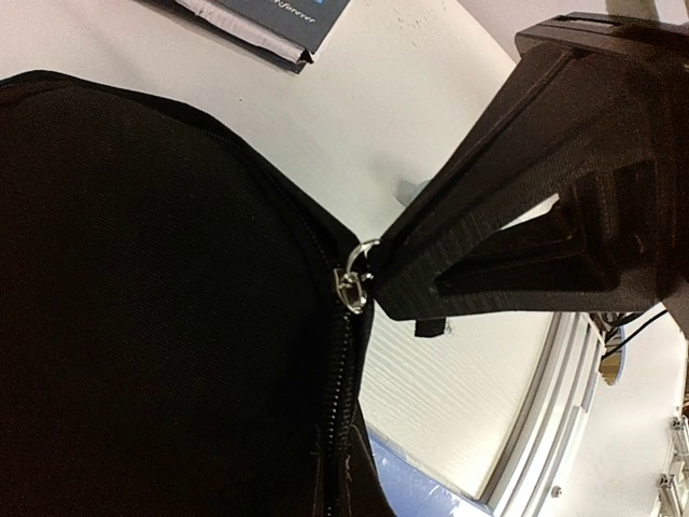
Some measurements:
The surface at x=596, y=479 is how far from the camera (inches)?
11.2
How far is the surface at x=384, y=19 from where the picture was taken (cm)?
29.8
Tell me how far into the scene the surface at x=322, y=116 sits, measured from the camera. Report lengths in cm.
23.5
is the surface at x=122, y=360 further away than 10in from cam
No.
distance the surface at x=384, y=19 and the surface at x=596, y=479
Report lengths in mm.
536
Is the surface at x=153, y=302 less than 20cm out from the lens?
Yes.
